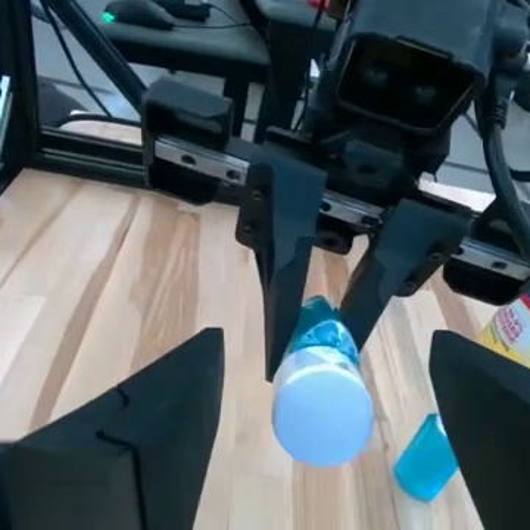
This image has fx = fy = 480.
Prompt: If this photo were flipped top to bottom, which half would the small blue bottle @ 424,468 appear in, right or left?
(A) left
(B) right
Response: B

Prompt: With the origin at the small blue bottle @ 424,468 and x increasing to the right in the image, is the white cap @ 323,407's x coordinate positive or negative?
(A) negative
(B) positive
Response: A

Prompt: With equal real widths, which would appear wider in the image: the small blue bottle @ 424,468 or the white cap @ 323,407?
(A) the small blue bottle
(B) the white cap
Response: B

